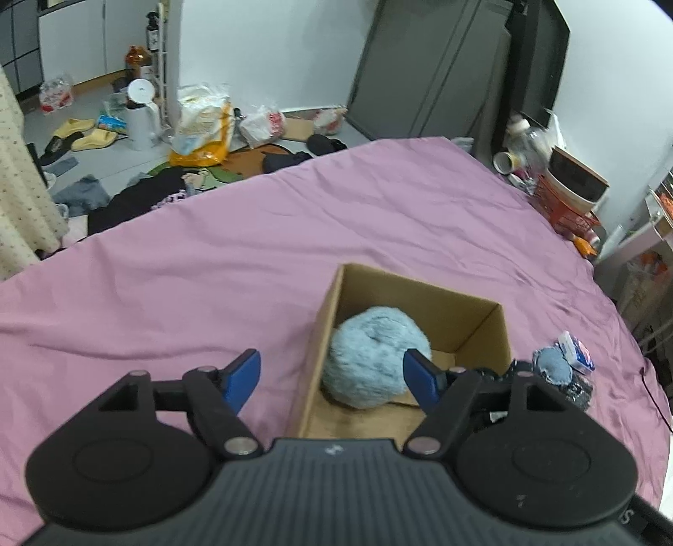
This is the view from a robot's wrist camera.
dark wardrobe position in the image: (x=442, y=72)
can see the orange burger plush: nope
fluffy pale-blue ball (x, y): (x=374, y=357)
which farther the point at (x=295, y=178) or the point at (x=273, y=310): the point at (x=295, y=178)
